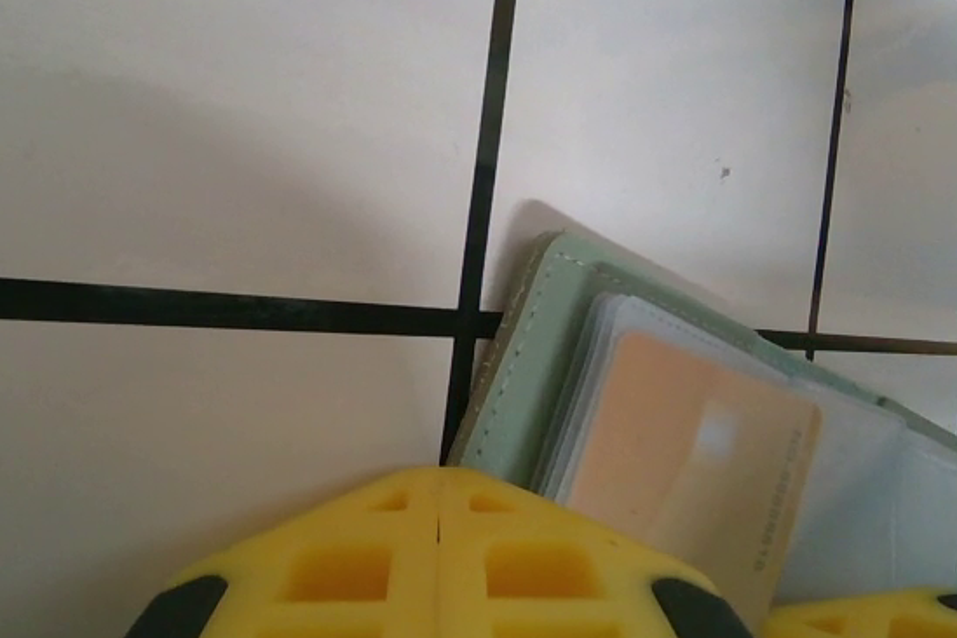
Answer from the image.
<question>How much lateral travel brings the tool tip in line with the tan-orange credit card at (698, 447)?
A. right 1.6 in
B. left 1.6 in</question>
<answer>A. right 1.6 in</answer>
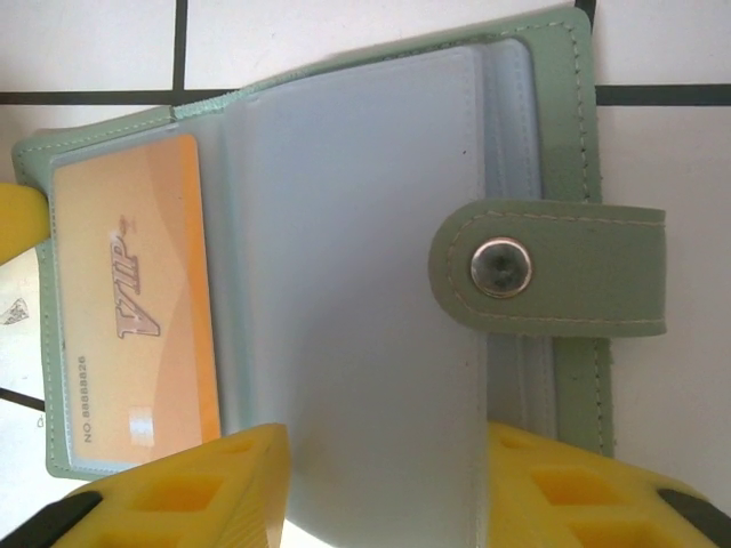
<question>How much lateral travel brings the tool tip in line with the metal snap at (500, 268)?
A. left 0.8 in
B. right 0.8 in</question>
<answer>B. right 0.8 in</answer>
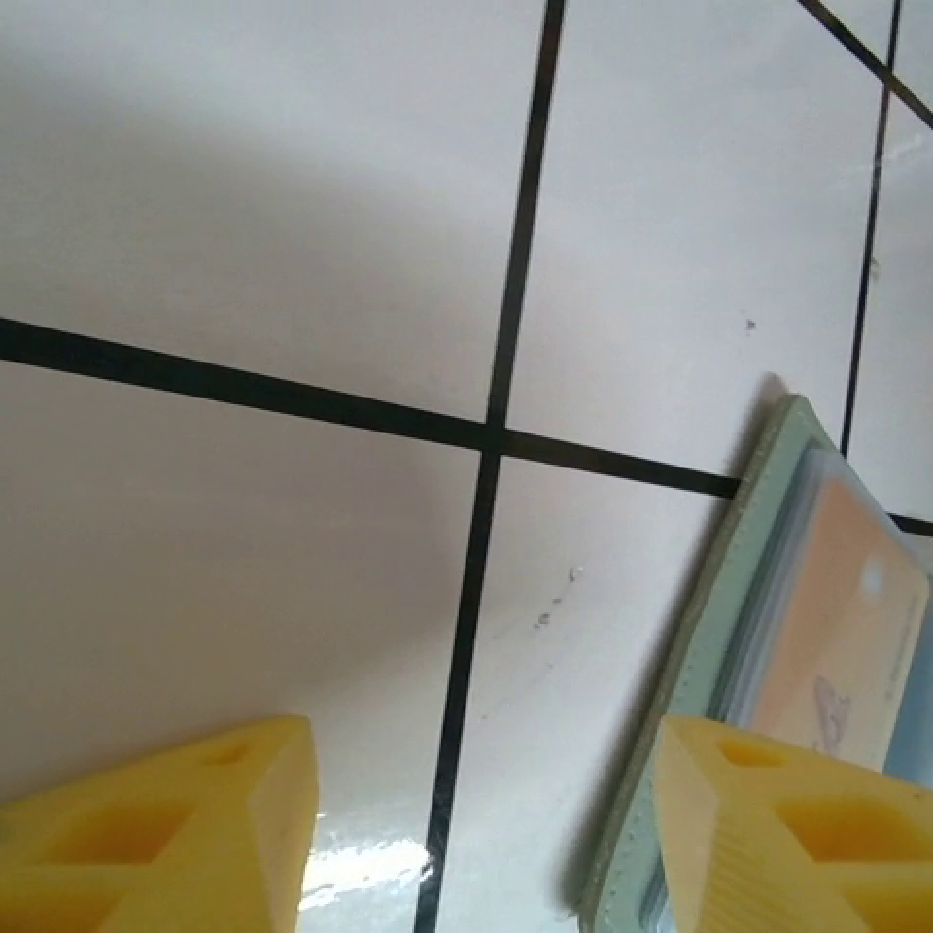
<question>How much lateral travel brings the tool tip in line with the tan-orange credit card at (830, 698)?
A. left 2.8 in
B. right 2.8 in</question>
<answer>B. right 2.8 in</answer>
